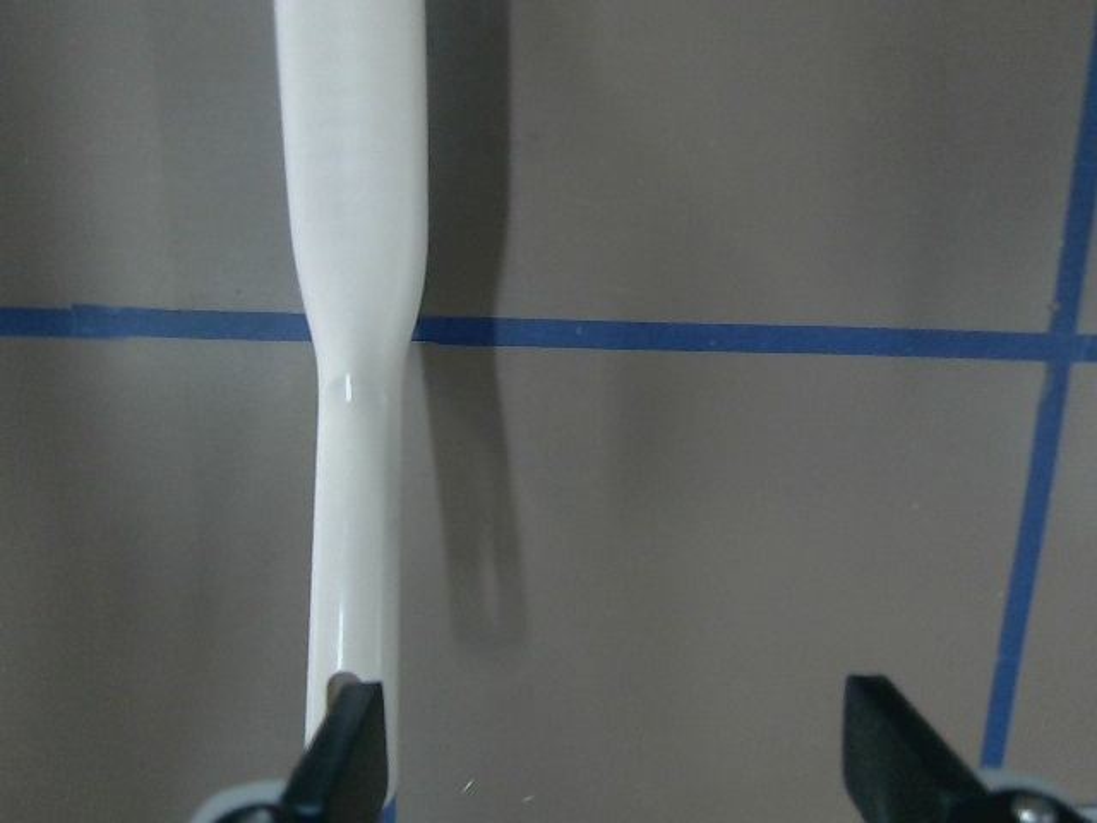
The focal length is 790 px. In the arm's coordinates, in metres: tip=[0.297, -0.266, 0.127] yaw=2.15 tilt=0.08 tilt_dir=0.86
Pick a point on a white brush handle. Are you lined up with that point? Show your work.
White brush handle: pixel (352, 55)
Going straight down, the gripper lands at: (578, 512)
Offset right in the picture ≈ -0.058 m
Offset up in the picture ≈ 0.141 m
Picture right, in the arm's axes = (cos(yaw), sin(yaw)) = (cos(2.15), sin(2.15)) = (-0.547, 0.837)
Picture up, in the arm's axes = (-sin(yaw), cos(yaw)) = (-0.837, -0.547)
Move = offset right * picture right + offset up * picture up = -0.058 * (-0.547, 0.837) + 0.141 * (-0.837, -0.547) = (-0.086, -0.126) m
Target = tip + move = (0.297, -0.266) + (-0.086, -0.126) = (0.211, -0.392) m
Length of the move = sqrt((-0.086)^2 + (-0.126)^2) = 0.153 m
Lined up (within 0.02 m)? 0.153 >= 0.02, so no
